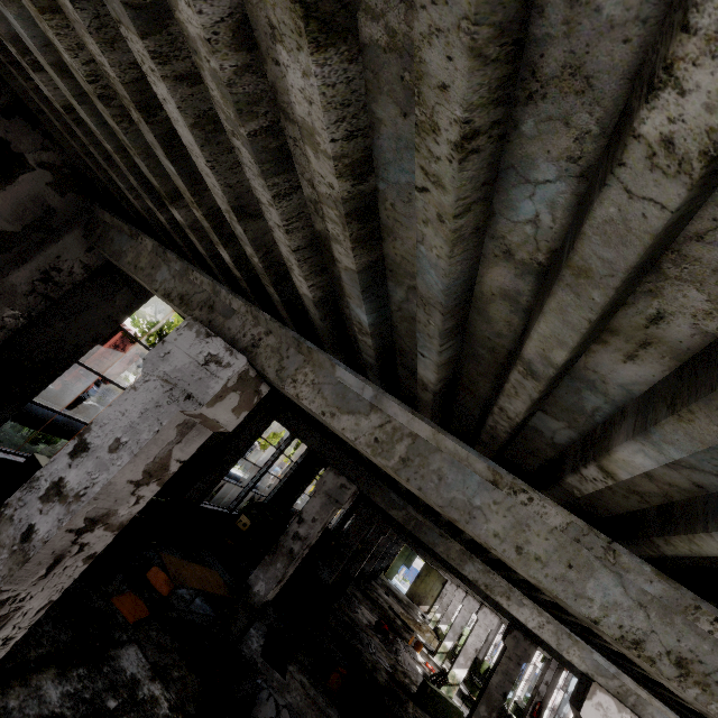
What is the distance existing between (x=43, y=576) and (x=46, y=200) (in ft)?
12.9

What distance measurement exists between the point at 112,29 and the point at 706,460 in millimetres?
3462

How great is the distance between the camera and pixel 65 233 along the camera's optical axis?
13.8ft

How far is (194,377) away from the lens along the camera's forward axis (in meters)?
2.94

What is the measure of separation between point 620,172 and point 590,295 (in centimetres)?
38

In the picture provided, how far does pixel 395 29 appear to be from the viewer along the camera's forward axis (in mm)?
1026

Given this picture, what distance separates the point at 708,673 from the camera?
1.76 metres

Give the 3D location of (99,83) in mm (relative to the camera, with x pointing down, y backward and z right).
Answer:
(-1758, -2291, -1657)

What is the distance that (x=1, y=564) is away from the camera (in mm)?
2428

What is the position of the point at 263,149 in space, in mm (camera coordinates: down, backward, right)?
(-975, -1673, -447)

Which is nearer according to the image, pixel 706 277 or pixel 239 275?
pixel 706 277

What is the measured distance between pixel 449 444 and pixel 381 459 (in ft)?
1.60

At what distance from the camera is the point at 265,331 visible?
122 inches

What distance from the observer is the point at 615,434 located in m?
1.62

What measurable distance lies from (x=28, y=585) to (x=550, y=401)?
3.65m

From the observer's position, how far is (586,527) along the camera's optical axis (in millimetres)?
2002

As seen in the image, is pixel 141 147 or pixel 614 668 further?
pixel 614 668

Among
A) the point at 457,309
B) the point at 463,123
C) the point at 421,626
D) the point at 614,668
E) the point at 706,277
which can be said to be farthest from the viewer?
the point at 421,626

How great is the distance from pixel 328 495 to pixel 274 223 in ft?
23.6

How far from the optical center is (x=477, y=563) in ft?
23.3

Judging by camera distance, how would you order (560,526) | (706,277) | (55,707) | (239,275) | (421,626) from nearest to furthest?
(706,277) < (560,526) < (239,275) < (55,707) < (421,626)

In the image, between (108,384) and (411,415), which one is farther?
(108,384)

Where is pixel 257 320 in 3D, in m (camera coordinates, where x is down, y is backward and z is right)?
(-0.34, -3.13, -0.88)
